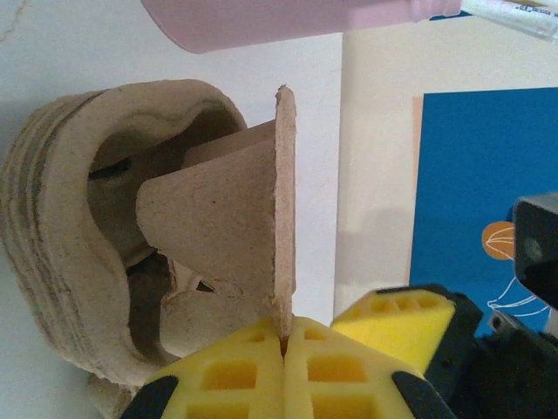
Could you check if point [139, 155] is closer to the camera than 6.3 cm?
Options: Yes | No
No
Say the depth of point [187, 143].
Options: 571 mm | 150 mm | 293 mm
150 mm
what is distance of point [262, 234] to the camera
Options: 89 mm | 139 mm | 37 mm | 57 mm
89 mm
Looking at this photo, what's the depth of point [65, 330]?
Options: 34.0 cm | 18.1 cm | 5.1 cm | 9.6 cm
9.6 cm
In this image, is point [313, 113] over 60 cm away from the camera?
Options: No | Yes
No
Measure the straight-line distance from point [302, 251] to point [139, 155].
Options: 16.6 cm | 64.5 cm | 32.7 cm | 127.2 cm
32.7 cm
